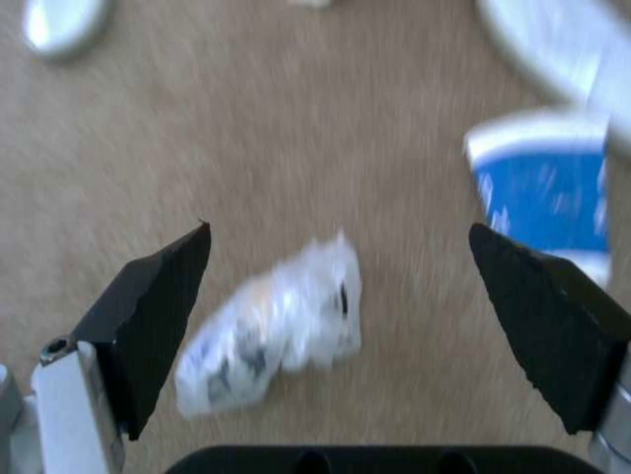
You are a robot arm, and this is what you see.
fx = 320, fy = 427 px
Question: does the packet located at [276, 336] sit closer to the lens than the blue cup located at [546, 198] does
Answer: Yes

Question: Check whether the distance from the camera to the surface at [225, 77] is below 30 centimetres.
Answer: No

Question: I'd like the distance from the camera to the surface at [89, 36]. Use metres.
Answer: 0.407 metres

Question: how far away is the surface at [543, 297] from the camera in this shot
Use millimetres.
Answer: 86 millimetres

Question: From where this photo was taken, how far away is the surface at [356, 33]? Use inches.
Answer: 14.6 inches

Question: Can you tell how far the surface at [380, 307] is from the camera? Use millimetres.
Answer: 286 millimetres

